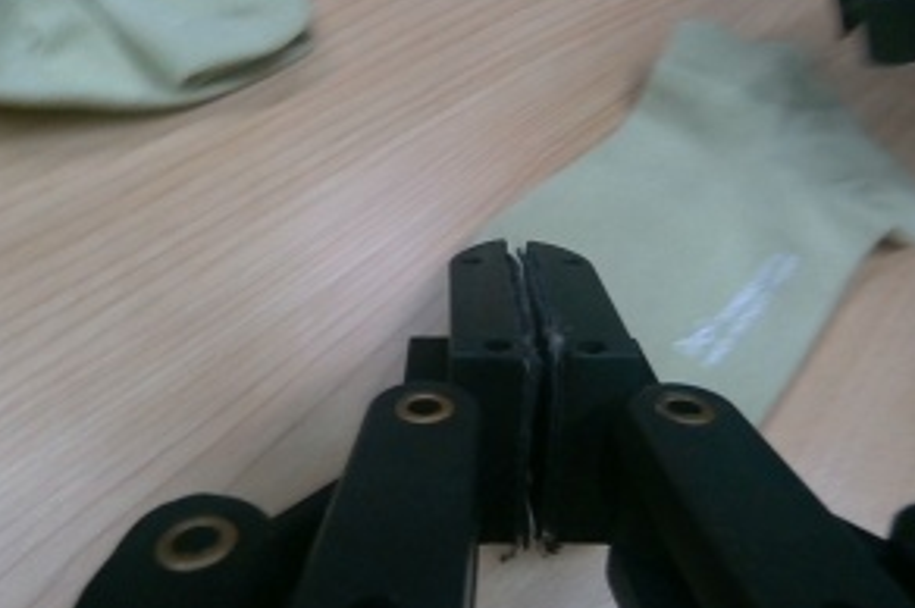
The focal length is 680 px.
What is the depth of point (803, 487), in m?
0.06
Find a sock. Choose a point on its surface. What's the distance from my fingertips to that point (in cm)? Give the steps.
Where the fingertips would meet: at (509, 324), depth ≈ 11.4 cm
Sock: at (725, 208), depth ≈ 19.4 cm
Forward = object depth - fingertip depth = 19.4 - 11.4 = 8.0 cm
Right of the fingertips ≈ 6.9 cm
Down from the fingertips ≈ -2.8 cm
Total distance = √(forward² + right² + down²) = √(8.0² + 6.9² + (-2.8)²) = 10.9 cm
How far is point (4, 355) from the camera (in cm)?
13.4
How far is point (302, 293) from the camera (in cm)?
15.5
